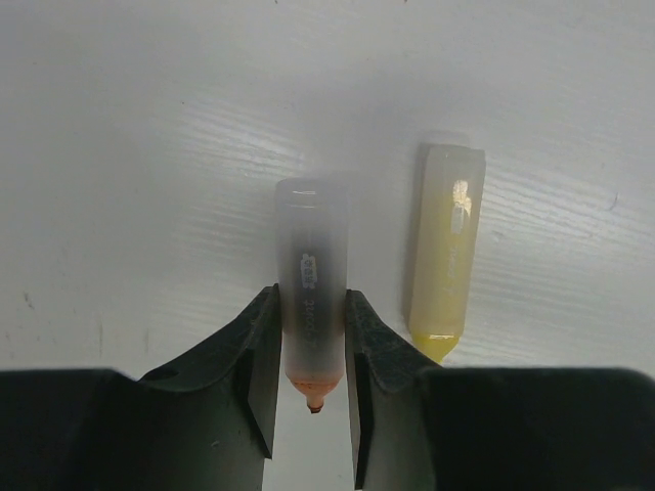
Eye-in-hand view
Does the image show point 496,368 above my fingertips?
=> no
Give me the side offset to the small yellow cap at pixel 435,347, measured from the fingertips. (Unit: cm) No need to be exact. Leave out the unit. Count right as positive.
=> 5
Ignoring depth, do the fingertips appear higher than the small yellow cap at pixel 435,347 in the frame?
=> yes
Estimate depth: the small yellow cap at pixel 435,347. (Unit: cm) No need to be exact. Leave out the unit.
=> 17
